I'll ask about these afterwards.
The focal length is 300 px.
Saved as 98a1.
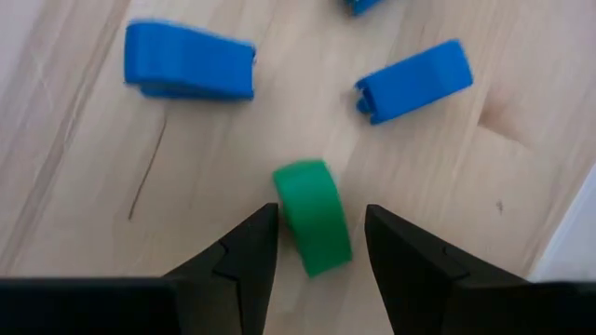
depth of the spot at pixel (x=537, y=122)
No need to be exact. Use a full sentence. The camera sees the spot at pixel (x=537, y=122) at a depth of 0.13 metres.
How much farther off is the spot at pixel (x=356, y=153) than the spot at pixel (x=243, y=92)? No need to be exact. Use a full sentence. In this image, the spot at pixel (x=356, y=153) is behind the spot at pixel (x=243, y=92) by roughly 0.02 metres.
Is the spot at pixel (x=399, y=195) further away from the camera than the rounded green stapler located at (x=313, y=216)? Yes
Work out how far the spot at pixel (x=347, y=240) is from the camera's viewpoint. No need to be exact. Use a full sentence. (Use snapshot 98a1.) Seen from the camera, the spot at pixel (x=347, y=240) lies at a depth of 0.10 metres.
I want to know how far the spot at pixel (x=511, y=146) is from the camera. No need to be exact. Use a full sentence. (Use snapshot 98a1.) The spot at pixel (x=511, y=146) lies at roughly 0.13 metres from the camera.
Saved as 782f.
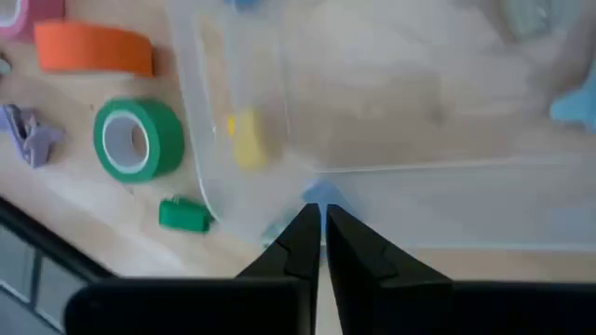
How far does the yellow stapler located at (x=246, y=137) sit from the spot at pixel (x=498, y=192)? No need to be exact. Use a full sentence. Between the spot at pixel (x=498, y=192) and the yellow stapler located at (x=246, y=137), the distance is 0.14 metres.
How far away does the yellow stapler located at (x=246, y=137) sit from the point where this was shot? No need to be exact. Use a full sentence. The distance from the camera to the yellow stapler located at (x=246, y=137) is 0.18 metres.
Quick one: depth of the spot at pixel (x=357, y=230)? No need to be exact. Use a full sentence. The range from the camera to the spot at pixel (x=357, y=230) is 0.08 metres.
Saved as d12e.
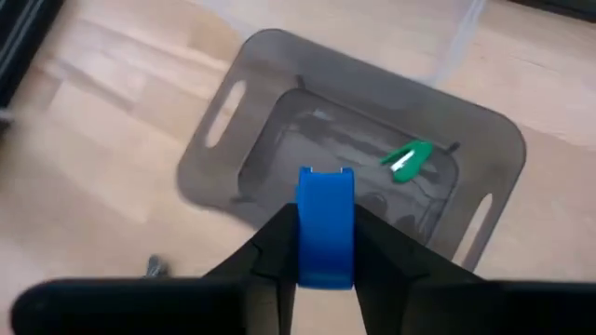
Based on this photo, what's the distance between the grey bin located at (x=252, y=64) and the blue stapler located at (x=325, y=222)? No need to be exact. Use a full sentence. Measured point to point, the grey bin located at (x=252, y=64) and the blue stapler located at (x=325, y=222) are 0.18 metres apart.
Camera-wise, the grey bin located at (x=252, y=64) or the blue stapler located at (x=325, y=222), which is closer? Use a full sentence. When the grey bin located at (x=252, y=64) and the blue stapler located at (x=325, y=222) are compared by distance to the camera, the closer is the blue stapler.
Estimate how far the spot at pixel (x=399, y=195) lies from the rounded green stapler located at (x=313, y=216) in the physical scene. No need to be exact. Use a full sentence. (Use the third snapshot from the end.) The vector from the rounded green stapler located at (x=313, y=216) to the spot at pixel (x=399, y=195) has a length of 0.04 metres.
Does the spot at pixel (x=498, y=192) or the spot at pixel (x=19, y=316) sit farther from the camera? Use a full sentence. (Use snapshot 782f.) Given the spot at pixel (x=498, y=192) and the spot at pixel (x=19, y=316), the farther one from the lens is the spot at pixel (x=19, y=316).
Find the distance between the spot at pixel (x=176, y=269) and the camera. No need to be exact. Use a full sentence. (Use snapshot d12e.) The distance between the lens and the spot at pixel (x=176, y=269) is 0.29 metres.
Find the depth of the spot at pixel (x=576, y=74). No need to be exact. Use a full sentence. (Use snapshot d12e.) Seen from the camera, the spot at pixel (x=576, y=74) lies at a depth of 0.24 metres.
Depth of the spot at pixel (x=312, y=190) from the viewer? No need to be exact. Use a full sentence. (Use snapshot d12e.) The distance from the camera to the spot at pixel (x=312, y=190) is 0.10 metres.
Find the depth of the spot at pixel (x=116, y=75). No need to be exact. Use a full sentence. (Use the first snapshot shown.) The spot at pixel (x=116, y=75) has a depth from the camera of 0.10 metres.
